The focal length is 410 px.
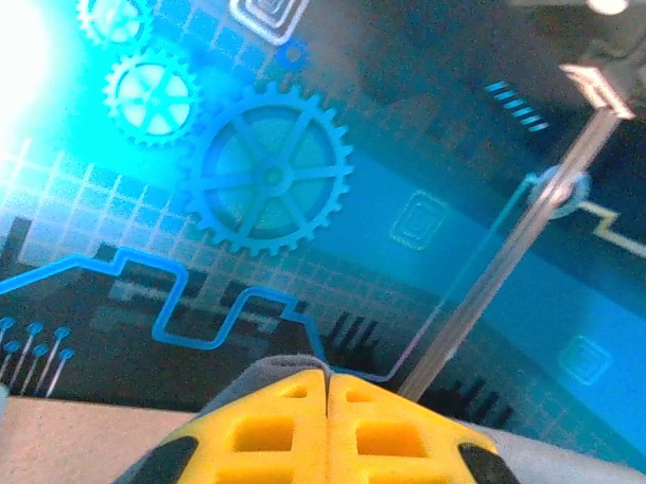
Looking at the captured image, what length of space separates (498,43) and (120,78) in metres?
0.614

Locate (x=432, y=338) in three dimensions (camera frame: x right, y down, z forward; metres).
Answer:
(0.271, 0.240, 1.023)

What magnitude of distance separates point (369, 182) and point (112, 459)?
618mm

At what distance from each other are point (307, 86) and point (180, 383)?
58.1 cm

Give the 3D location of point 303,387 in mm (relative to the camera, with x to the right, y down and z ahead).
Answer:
(-4, 29, 82)

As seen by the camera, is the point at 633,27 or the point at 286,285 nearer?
the point at 286,285

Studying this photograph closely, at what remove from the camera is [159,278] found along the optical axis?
0.665m

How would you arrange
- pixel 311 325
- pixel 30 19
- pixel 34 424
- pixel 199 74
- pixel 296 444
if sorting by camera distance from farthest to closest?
pixel 311 325 → pixel 34 424 → pixel 199 74 → pixel 30 19 → pixel 296 444

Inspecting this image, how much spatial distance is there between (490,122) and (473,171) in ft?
0.320

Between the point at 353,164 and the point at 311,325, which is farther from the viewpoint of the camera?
the point at 311,325

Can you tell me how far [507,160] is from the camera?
33.61 inches

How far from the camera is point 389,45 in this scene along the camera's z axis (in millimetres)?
646

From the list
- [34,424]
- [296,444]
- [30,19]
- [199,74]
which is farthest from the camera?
[34,424]

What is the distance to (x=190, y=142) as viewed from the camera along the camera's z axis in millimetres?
592

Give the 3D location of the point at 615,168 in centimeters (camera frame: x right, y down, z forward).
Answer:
(59.7, -14.9, 83.6)

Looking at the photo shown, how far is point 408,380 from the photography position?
3.455 ft

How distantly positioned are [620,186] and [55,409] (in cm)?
110.6

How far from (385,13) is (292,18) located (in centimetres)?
14.9

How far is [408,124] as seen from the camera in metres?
0.725

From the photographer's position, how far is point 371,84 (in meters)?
0.664

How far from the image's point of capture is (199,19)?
0.528 m

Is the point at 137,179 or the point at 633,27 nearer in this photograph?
the point at 137,179

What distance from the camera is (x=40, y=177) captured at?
0.534m
